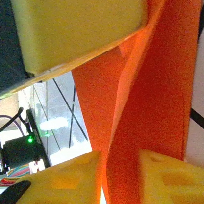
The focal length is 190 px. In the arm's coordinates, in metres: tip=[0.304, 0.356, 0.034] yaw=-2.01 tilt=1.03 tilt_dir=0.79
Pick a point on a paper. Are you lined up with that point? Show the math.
Paper: at (154, 91)
Where the gripper would land if lowered vertically: (122, 158)
Offset right in the picture ≈ 0.011 m
Offset up in the picture ≈ 0.034 m
Picture right, in the arm's axes = (cos(yaw), sin(yaw)) = (cos(-2.01), sin(-2.01)) = (-0.425, -0.905)
Picture up, in the arm's axes = (-sin(yaw), cos(yaw)) = (0.905, -0.425)
Move = offset right × picture right + offset up × picture up = 0.011 × (-0.425, -0.905) + 0.034 × (0.905, -0.425) = (0.026, -0.024) m
Target = tip + move = (0.304, 0.356) + (0.026, -0.024) = (0.330, 0.332) m
Length of the move = √(0.026² + (-0.024)²) = 0.035 m
Lined up (within 0.02 m)? 0.035 ≥ 0.02, so no
